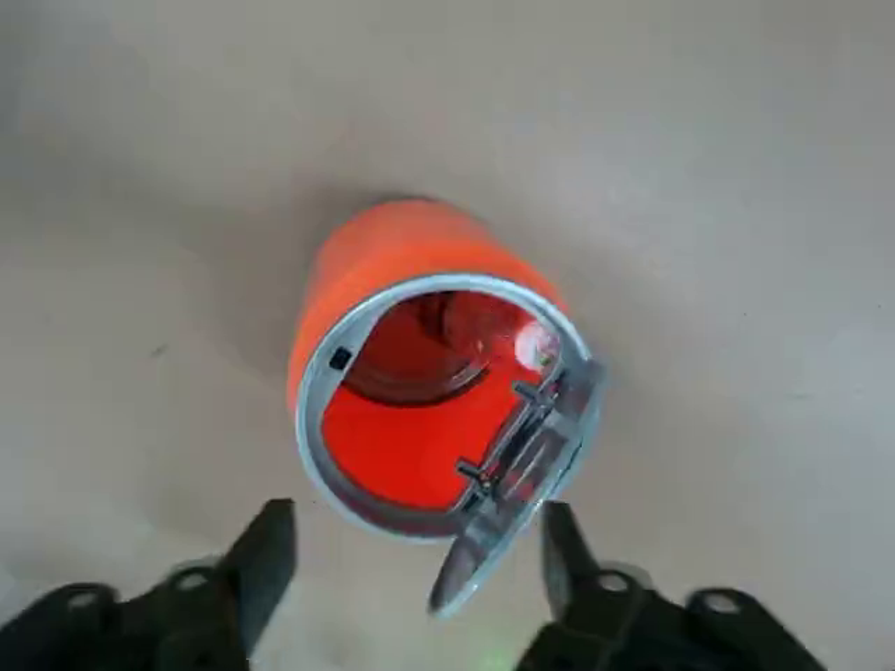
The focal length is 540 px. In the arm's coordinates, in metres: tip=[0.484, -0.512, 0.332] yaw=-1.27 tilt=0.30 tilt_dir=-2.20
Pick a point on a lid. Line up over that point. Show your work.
Lid: at (518, 474)
Spot straight below the gripper: (373, 264)
Gap right in the image ~ 0.062 m
Gap up in the image ~ -0.064 m
Image right, in the arm's axes = (cos(yaw), sin(yaw)) = (cos(-1.27), sin(-1.27)) = (0.296, -0.955)
Image up, in the arm's axes = (-sin(yaw), cos(yaw)) = (0.955, 0.296)
Move = gap right * image right + gap up * image up = 0.062 * (0.296, -0.955) + (-0.064) * (0.955, 0.296) = (-0.043, -0.078) m
New position = tip + move = (0.484, -0.512) + (-0.043, -0.078) = (0.441, -0.590) m
Length of the move = sqrt((-0.043)**2 + (-0.078)**2) = 0.089 m
Lined up before moving (within 0.02 m)? 0.089 >= 0.02, so no
